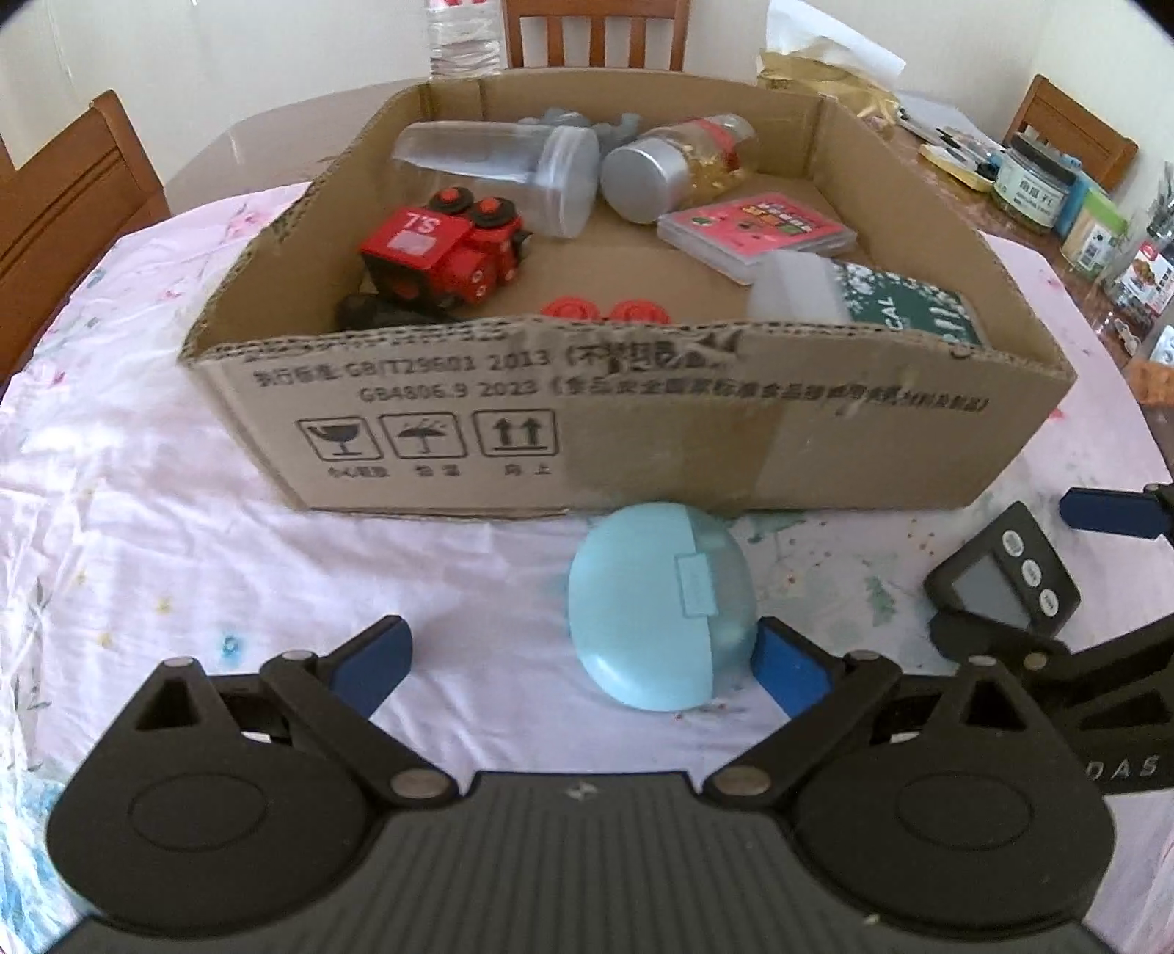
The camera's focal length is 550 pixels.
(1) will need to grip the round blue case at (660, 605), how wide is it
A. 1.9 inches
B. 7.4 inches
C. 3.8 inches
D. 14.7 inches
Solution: A.
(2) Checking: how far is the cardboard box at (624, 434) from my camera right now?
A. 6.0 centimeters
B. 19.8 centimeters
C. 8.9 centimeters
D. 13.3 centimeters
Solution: D.
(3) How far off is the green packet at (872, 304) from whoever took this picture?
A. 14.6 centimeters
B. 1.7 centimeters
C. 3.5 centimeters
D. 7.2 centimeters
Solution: A.
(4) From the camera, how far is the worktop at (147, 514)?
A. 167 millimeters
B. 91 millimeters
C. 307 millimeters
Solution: A.
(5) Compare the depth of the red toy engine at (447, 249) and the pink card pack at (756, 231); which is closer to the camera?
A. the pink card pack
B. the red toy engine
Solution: B.
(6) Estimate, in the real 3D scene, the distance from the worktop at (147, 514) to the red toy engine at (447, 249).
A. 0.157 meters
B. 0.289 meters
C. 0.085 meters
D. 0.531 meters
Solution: A.
